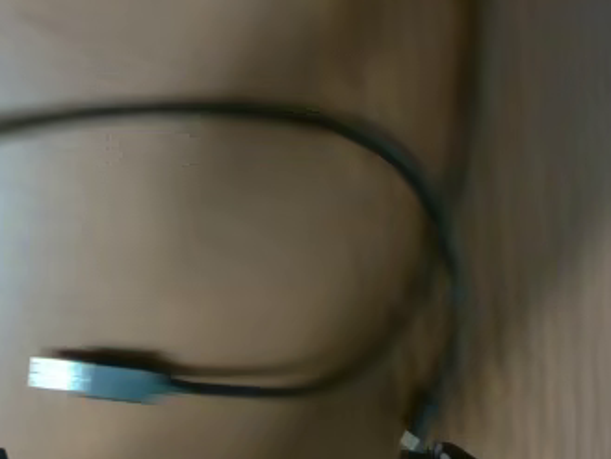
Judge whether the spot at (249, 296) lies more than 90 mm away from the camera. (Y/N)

Y

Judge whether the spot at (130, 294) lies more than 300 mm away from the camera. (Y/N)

N

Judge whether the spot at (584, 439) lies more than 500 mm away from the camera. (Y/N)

N

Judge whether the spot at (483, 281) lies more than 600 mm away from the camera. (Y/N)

N

